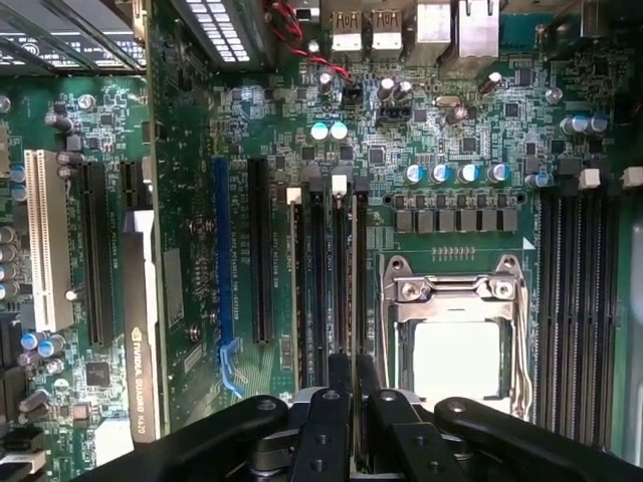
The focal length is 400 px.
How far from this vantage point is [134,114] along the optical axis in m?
0.194

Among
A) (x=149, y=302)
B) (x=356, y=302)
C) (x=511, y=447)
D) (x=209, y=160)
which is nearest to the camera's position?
(x=511, y=447)

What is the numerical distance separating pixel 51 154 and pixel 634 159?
282 millimetres

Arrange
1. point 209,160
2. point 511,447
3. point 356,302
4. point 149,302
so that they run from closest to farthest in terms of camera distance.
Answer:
1. point 511,447
2. point 149,302
3. point 209,160
4. point 356,302

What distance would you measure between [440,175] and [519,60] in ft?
0.230

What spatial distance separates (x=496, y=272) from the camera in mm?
197

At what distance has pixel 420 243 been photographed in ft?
0.645

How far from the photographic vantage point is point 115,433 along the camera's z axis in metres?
0.196

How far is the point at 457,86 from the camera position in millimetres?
192

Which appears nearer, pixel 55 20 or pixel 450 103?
pixel 55 20

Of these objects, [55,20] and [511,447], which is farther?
[55,20]

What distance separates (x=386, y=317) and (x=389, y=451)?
111mm

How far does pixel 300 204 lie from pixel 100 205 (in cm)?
10.0

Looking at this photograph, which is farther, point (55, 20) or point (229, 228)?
point (229, 228)

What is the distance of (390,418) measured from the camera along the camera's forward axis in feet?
0.317

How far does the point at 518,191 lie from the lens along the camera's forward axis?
195 millimetres

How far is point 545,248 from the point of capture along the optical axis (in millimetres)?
195

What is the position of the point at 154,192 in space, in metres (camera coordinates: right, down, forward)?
(-0.053, -0.017, 0.125)

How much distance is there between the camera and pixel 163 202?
130 mm

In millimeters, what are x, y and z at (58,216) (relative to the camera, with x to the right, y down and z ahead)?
(-125, -14, 187)

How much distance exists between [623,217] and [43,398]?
0.308 meters

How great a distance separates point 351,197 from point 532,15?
11.6cm

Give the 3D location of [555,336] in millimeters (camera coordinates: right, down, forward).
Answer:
(119, 47, 199)
